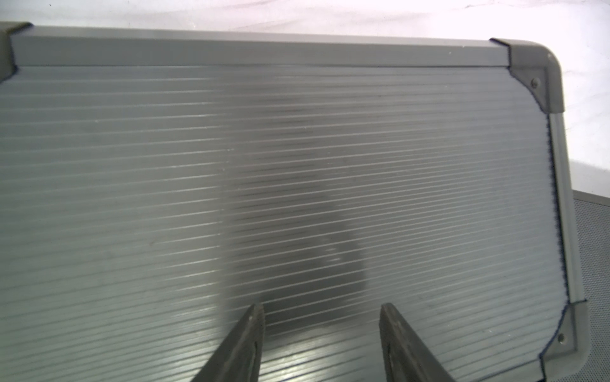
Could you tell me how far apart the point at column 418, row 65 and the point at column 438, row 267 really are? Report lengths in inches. Approximately 4.7 inches
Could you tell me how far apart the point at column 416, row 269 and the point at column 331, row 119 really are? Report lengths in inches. Approximately 3.9 inches
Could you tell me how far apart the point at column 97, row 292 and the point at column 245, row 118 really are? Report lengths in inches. Approximately 3.9 inches
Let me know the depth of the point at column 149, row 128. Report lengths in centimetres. Approximately 10.1 centimetres
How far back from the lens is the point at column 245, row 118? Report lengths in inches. Approximately 4.4 inches
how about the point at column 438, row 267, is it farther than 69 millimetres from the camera Yes
